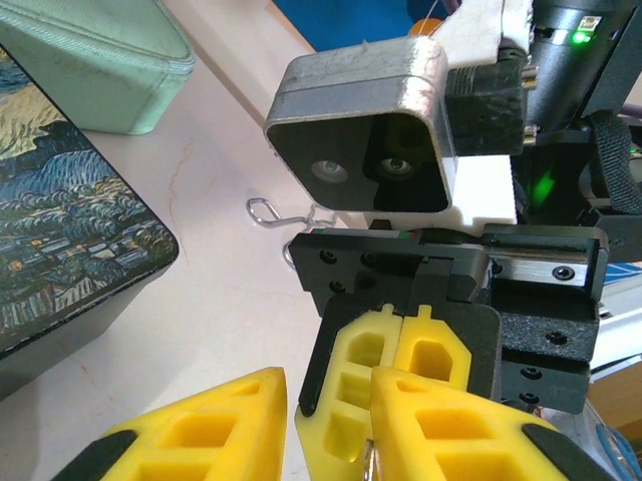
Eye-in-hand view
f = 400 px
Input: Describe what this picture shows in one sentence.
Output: Yellow gripper fingers are in the foreground next to another robot gripper with a silver camera mounted on it, above a pale surface holding a painted box, a mint-green case and a bent metal wire piece.
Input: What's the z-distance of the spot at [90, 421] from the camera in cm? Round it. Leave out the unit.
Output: 21
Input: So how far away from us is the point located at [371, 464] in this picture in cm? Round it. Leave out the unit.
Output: 10
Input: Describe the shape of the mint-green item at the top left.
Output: It is boxy with rounded corners.
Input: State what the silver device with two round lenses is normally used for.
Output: Capturing images or sensing depth.
